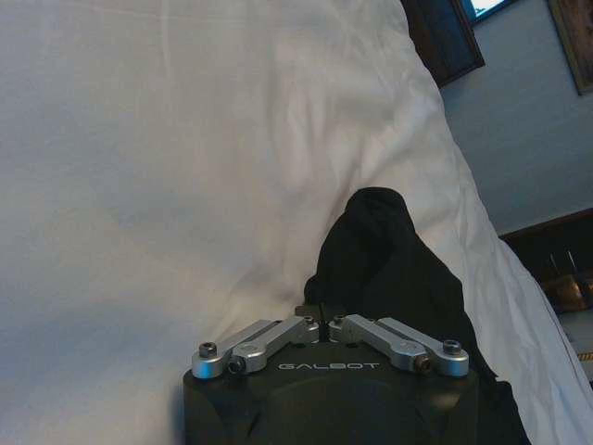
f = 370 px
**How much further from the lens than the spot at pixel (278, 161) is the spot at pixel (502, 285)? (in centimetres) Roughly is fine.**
69 centimeters.

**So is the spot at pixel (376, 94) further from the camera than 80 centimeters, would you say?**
No.

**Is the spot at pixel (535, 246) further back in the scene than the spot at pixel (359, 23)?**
Yes.

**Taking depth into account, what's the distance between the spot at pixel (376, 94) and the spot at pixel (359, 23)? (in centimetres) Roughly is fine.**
12 centimeters.

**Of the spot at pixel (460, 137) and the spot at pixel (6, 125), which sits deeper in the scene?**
The spot at pixel (460, 137).

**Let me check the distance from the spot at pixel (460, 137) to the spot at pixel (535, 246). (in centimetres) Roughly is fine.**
117 centimeters.

